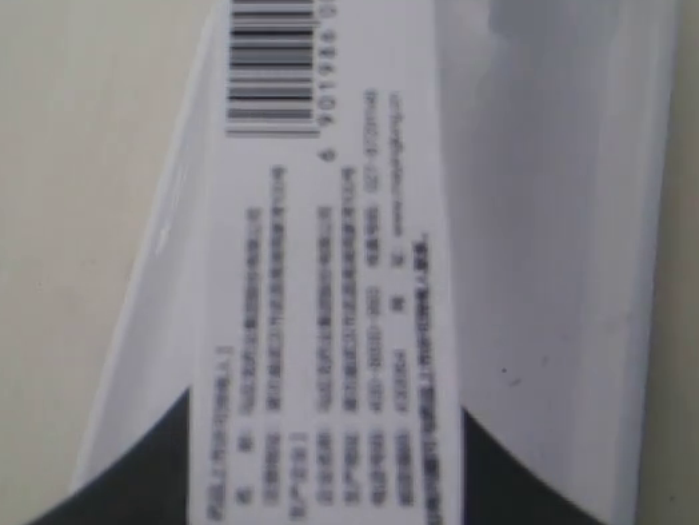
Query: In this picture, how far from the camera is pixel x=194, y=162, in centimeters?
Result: 29.1 cm.
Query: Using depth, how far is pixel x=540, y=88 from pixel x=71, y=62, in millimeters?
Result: 266 mm.
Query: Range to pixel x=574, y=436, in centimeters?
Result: 19.7 cm.
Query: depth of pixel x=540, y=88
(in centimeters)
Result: 23.2 cm.
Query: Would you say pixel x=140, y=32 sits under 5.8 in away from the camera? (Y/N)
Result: N.
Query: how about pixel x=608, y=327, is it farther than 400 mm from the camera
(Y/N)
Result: N.
